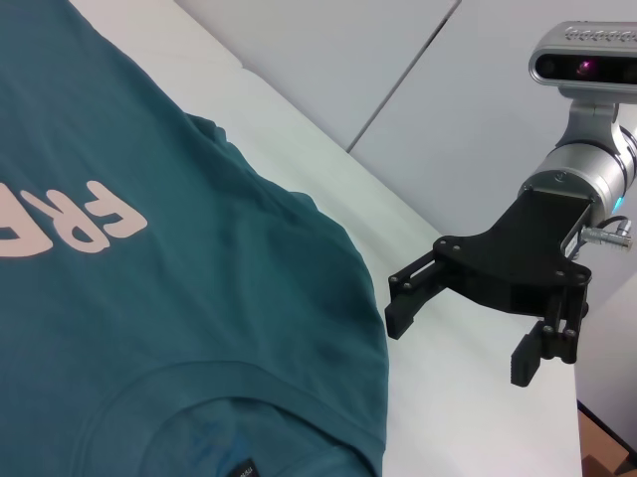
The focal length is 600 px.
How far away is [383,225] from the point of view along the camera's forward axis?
70.3cm

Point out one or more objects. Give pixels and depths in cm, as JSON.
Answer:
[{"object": "shirt", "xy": [150, 299], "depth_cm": 33.9}]

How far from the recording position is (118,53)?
57.8 centimetres

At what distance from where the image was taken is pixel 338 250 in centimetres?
48.4

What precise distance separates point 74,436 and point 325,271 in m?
0.254

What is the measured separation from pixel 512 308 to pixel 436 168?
1.660ft

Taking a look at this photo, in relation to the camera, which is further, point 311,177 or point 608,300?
point 608,300

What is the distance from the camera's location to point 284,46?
86.6 centimetres

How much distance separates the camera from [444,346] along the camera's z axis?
1.751 feet

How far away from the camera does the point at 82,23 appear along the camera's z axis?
58.1 centimetres

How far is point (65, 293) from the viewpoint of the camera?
0.302 meters

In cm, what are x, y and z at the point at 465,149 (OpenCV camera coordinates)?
(20.4, -12.4, 80.9)

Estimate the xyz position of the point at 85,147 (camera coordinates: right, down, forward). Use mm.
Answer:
(-155, -65, 417)

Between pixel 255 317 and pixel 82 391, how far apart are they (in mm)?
139

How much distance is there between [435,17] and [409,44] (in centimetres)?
4.5

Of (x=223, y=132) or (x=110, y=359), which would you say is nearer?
(x=110, y=359)

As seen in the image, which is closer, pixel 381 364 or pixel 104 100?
pixel 381 364

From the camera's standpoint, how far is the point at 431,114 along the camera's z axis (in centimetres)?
81.4
